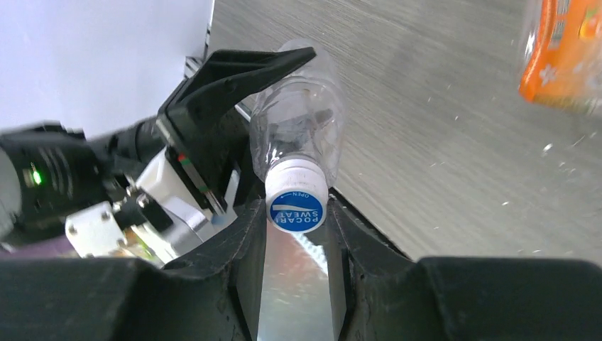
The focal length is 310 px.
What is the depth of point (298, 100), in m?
0.204
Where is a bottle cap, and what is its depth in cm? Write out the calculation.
Location: (295, 179)
Opposite edges: (294, 159), (299, 232)
Size in the image = sqrt((299 - 294)^2 + (232 - 159)^2) = 73 px
Actual size ≈ 3.6 cm
Depth = focal length * actual size / size in the image = 310 * 3.6 / 73 = 15.3 cm
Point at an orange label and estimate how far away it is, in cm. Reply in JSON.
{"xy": [561, 82], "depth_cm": 19.8}
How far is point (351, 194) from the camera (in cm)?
43.0
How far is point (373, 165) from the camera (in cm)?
39.4
